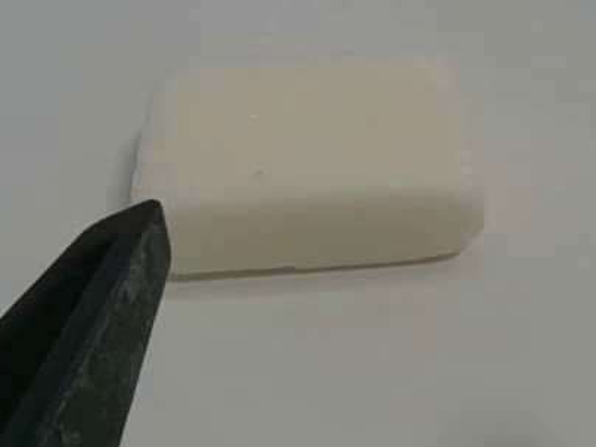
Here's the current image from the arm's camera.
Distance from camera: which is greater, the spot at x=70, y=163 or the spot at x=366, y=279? spot at x=70, y=163
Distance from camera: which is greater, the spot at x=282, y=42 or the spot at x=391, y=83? spot at x=282, y=42
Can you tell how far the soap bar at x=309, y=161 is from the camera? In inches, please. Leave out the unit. 9.2
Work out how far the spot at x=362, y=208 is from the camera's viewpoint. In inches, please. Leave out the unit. 8.9
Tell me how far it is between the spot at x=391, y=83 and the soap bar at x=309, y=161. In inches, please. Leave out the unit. 1.5
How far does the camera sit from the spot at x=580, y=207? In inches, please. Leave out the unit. 9.8
